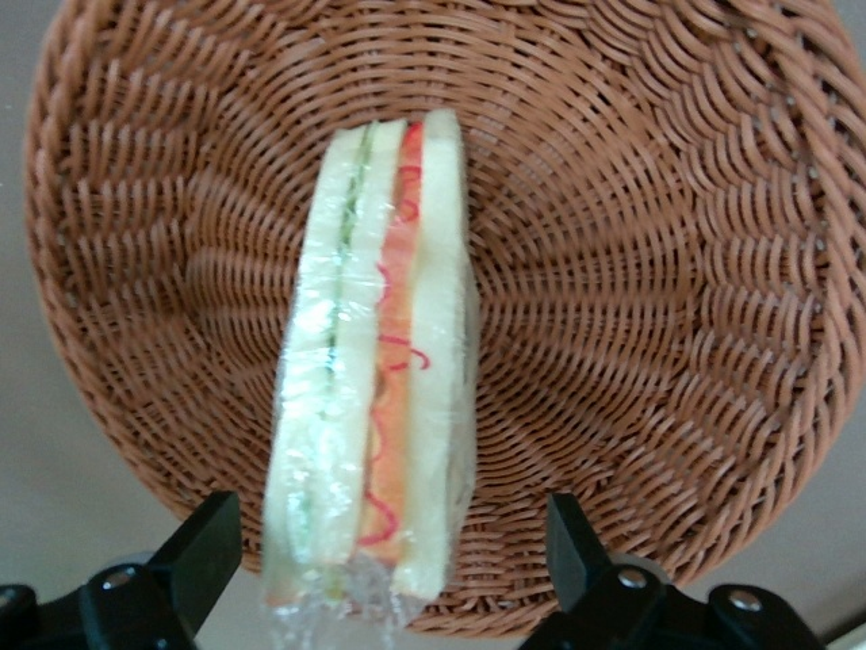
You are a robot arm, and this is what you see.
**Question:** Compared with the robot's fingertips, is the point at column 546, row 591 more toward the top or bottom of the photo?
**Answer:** The point at column 546, row 591 is closer to the bottom edge than the robot's fingertips.

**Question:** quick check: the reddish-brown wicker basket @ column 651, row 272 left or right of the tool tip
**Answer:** I'm going with right.

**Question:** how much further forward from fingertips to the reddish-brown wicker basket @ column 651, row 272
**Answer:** 0.05 meters forward.

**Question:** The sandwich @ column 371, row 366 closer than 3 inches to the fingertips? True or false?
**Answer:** true

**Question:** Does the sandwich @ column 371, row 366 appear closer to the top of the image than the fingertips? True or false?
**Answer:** True.

